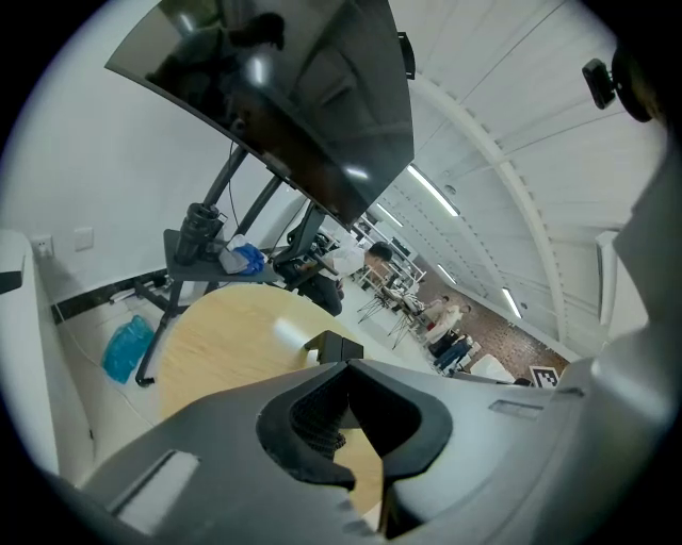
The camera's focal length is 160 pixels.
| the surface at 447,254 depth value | 410 cm. |
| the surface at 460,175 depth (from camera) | 178 cm. |
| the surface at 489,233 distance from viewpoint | 222 cm. |
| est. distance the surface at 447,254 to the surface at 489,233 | 192 cm. |
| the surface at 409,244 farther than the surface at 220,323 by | 391 cm. |
